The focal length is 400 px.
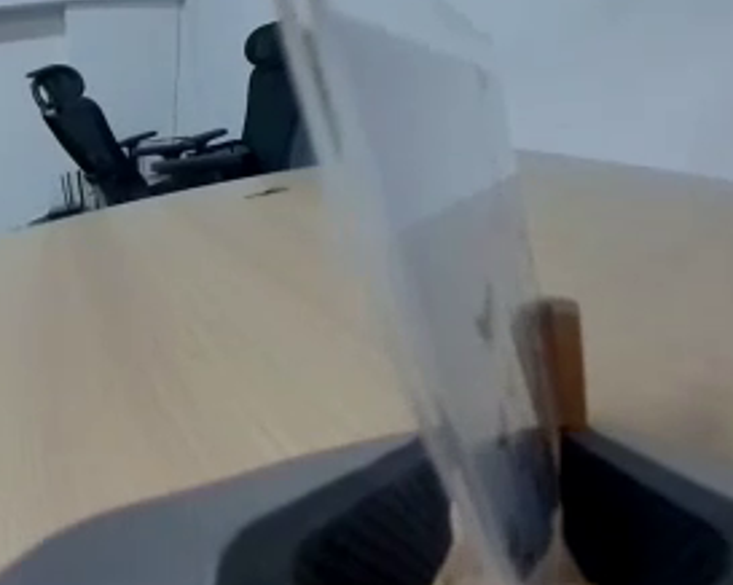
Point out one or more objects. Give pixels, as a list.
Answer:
- plate (414, 224)

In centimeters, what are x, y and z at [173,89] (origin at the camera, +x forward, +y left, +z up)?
(208.9, 112.2, 106.8)

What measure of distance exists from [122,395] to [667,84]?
0.840 metres

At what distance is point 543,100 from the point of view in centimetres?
73.4

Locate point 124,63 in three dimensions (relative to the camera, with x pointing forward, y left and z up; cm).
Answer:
(190.1, 134.1, 113.4)

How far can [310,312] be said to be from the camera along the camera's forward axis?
0.267 m

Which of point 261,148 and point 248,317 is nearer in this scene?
point 248,317

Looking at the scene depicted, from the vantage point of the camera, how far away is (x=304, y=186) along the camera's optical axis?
58.2 cm

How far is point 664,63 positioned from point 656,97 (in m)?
0.068

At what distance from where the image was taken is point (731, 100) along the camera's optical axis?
0.449 m

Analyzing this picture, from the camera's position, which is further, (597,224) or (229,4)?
(229,4)

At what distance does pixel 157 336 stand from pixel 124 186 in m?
1.619

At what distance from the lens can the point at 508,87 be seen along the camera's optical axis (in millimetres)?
788

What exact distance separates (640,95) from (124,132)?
94.62 inches

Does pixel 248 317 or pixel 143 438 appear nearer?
pixel 143 438

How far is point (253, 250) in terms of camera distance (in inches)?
14.57

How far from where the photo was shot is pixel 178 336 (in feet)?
0.833

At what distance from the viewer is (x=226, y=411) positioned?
19.5cm
